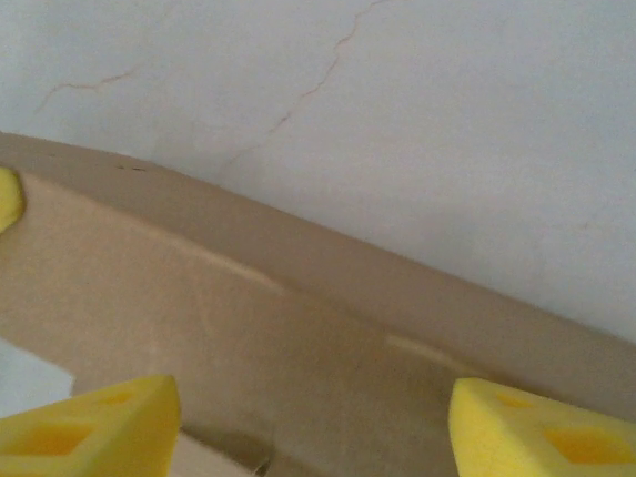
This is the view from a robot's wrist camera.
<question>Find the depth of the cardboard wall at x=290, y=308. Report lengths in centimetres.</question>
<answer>10.4 cm</answer>
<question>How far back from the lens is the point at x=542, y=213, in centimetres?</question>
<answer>23.6 cm</answer>
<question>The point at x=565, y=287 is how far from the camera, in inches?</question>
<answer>9.2 in</answer>
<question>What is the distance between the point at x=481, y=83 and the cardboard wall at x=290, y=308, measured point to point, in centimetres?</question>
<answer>19.8 cm</answer>
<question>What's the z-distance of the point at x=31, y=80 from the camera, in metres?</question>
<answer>0.329 m</answer>
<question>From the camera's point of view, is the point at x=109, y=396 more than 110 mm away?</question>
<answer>No</answer>
